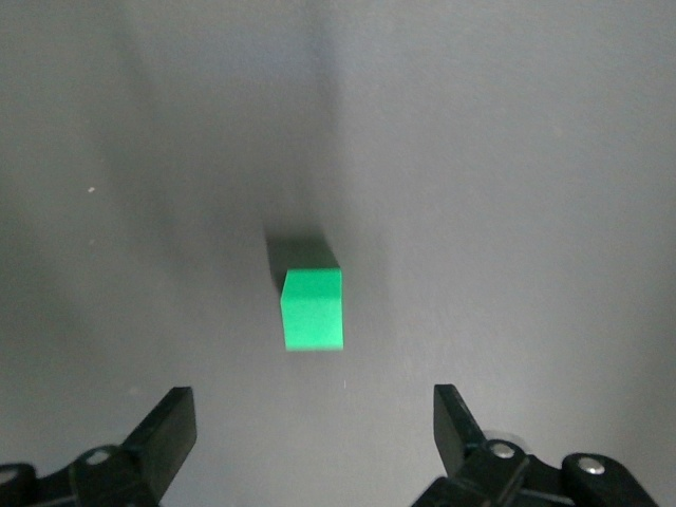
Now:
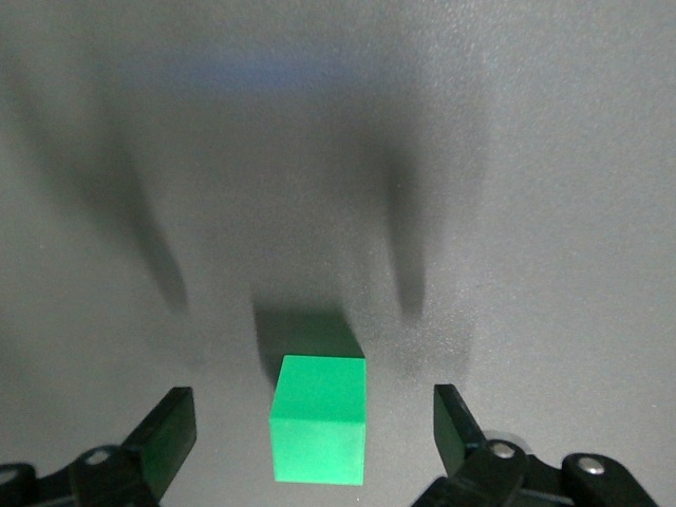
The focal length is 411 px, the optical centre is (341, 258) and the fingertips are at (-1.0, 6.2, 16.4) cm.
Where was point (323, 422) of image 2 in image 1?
[314, 301]
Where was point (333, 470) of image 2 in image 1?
[324, 336]
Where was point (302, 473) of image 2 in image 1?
[304, 338]
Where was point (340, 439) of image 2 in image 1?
[326, 313]
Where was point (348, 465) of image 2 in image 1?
[332, 331]
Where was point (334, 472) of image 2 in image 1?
[324, 337]
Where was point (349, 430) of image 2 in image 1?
[331, 305]
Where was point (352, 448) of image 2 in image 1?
[334, 318]
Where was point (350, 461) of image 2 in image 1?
[333, 328]
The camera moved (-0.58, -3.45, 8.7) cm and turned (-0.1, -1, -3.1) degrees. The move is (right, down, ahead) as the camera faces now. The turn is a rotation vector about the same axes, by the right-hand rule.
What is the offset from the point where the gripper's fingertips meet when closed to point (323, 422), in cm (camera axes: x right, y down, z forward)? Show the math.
Same point in image 1: (314, 301)
Lens distortion: small
With the camera's turn undone = (314, 301) rotated by (0.1, 1, 3.1) degrees = (319, 299)
Disparity in y = 299 - 422 = -123 px
Pixels from centre = 299 - 258 = 41 px
Depth = (focal length * move down - pixels from centre * move ahead) / disparity = (411 * (-3.45) - 41 * 8.7) / (-123) = (-1417.95 - 356.7) / (-123) = -1774.65 / (-123) = 14.4 cm
Right of the camera = (x - centre x) * depth / focal length = (323 - 341) * 14.4 / 411 = -0.6 cm
Down from the camera = (y - centre y) * depth / focal length = (422 - 258) * 14.4 / 411 = 5.7 cm
From the fingertips = (right, down, depth) - fingertips = (-0.6, 5.7, 14.4) - (-1.0, 6.2, 16.4) = (0.4, -0.5, -2.0) cm
Between the fingers? yes
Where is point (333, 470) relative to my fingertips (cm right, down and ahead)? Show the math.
Same point in image 1: (324, 336)
Lens distortion: small
With the camera's turn undone = (324, 336) rotated by (0.1, 1, 3.1) degrees = (327, 334)
Disparity in y = 334 - 470 = -136 px
Pixels from centre = 334 - 258 = 76 px
Depth = (focal length * move down - pixels from centre * move ahead) / disparity = (411 * (-3.45) - 76 * 8.7) / (-136) = (-1417.95 - 661.2) / (-136) = -2079.15 / (-136) = 15.3 cm
Right of the camera = (x - centre x) * depth / focal length = (333 - 341) * 15.3 / 411 = -0.3 cm
Down from the camera = (y - centre y) * depth / focal length = (470 - 258) * 15.3 / 411 = 7.9 cm
From the fingertips = (right, down, depth) - fingertips = (-0.3, 7.9, 15.3) - (-1.0, 6.2, 16.4) = (0.7, 1.7, -1.1) cm
Between the fingers? maybe
